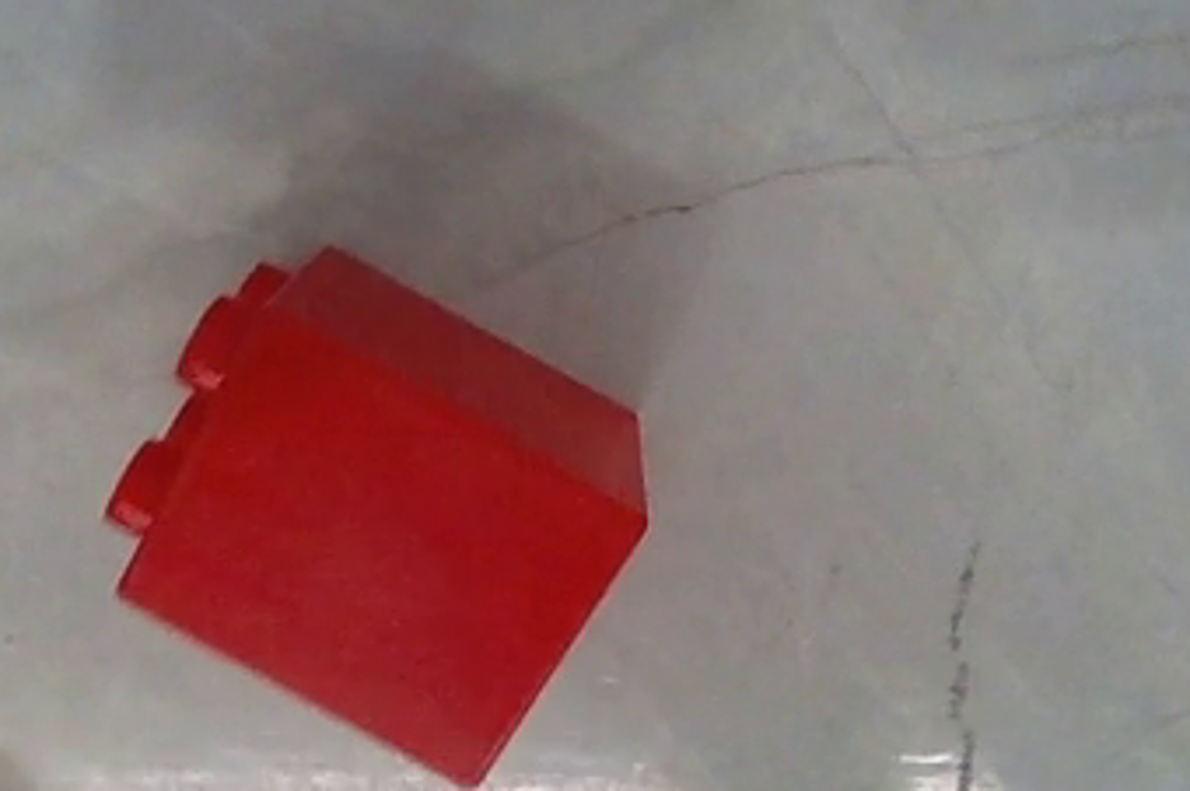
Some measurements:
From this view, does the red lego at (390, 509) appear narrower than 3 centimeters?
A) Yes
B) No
B) No
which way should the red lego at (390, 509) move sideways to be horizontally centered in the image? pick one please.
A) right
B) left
A) right
